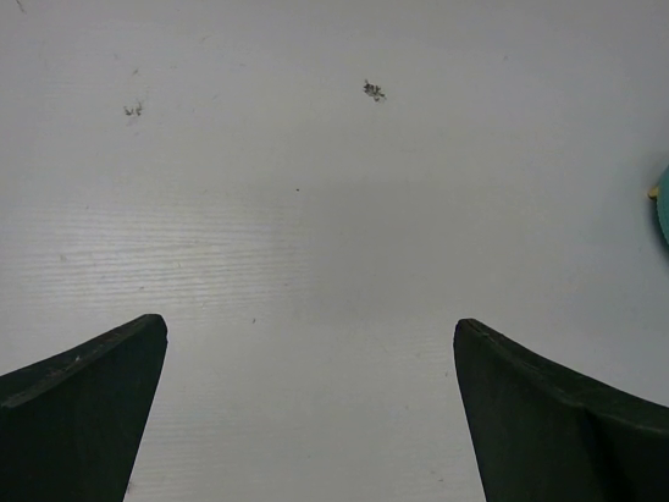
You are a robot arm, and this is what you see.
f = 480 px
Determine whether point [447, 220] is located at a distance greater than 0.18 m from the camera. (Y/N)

Y

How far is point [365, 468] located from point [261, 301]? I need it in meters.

approx. 0.138 m

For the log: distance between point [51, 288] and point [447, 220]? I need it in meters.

approx. 0.300 m

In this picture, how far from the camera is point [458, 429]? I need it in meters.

approx. 0.342 m

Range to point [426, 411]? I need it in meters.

approx. 0.342 m

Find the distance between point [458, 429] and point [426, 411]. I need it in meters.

approx. 0.027 m

